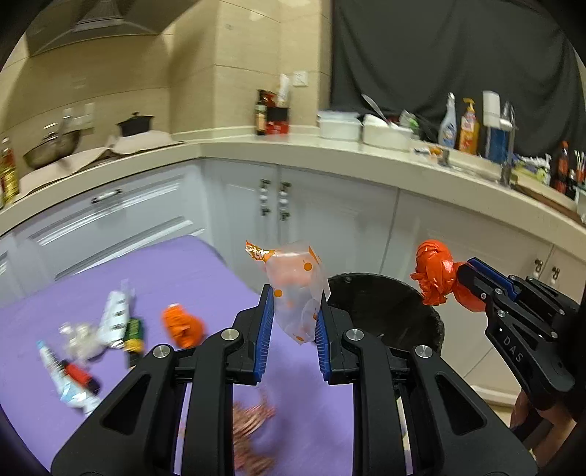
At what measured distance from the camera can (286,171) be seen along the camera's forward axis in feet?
2.044

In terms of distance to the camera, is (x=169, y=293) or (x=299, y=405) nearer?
(x=299, y=405)

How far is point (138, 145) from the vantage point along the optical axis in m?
0.659

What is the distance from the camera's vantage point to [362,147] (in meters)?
0.579

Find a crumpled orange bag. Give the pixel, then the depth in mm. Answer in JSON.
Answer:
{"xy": [434, 273], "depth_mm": 182}

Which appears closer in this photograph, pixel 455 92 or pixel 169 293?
pixel 169 293

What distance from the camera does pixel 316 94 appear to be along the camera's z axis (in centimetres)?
100.4

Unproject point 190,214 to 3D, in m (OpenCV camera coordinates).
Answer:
(-0.437, -0.093, 0.878)

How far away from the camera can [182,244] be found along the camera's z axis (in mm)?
433

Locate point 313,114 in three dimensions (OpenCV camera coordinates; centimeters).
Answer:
(9.7, -64.1, 106.0)

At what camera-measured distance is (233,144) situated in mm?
673

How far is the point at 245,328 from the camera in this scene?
3.34 inches

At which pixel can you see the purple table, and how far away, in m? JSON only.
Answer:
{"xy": [190, 278], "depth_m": 0.336}

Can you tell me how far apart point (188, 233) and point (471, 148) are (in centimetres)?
128.7

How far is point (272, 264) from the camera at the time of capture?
0.114m

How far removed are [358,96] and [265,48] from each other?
1.906 feet

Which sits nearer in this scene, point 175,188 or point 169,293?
point 169,293

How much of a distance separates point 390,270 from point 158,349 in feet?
1.878

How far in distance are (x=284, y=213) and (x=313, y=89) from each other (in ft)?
2.580

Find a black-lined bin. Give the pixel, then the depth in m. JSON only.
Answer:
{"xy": [388, 311], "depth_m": 0.463}

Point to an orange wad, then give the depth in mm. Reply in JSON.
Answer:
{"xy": [183, 326], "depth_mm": 208}
